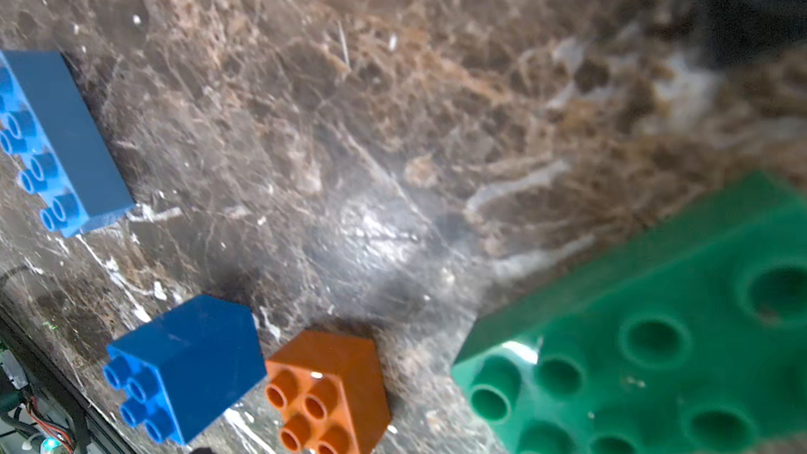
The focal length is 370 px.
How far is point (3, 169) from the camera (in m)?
0.227
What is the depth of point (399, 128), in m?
0.092
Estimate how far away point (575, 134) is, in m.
0.074
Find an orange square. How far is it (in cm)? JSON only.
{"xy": [327, 398], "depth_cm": 10.7}
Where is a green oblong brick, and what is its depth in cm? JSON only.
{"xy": [691, 338], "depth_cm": 5.6}
